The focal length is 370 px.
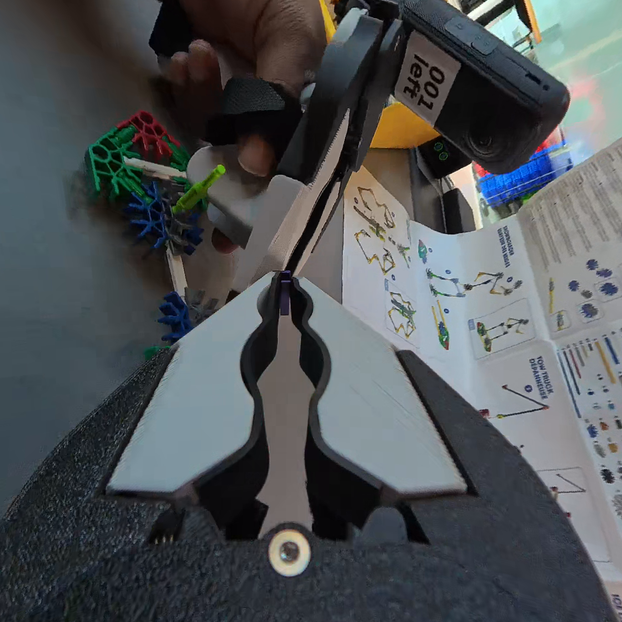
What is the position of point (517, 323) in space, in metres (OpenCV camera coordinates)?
(0.214, 0.013, 0.399)

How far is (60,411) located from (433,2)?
0.244m

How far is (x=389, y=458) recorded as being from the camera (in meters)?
0.070

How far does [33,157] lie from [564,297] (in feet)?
1.397

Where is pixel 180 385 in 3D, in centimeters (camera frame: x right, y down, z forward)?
(-3.1, 1.7, 8.3)

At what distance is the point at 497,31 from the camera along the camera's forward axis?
5.119 m

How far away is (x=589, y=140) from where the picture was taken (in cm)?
391.7

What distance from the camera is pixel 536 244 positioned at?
1.384 ft

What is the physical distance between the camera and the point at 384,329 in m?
0.351

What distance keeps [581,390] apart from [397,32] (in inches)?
12.57

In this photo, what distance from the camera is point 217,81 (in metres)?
0.176

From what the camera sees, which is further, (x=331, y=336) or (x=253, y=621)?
(x=331, y=336)

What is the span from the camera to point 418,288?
434 millimetres

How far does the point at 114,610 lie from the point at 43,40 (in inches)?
8.89

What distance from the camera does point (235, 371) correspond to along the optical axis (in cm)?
8.8

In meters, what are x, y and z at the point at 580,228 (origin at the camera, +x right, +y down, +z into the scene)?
(0.267, -0.081, 0.386)

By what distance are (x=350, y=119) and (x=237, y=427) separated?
0.148m

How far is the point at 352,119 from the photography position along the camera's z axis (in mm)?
172
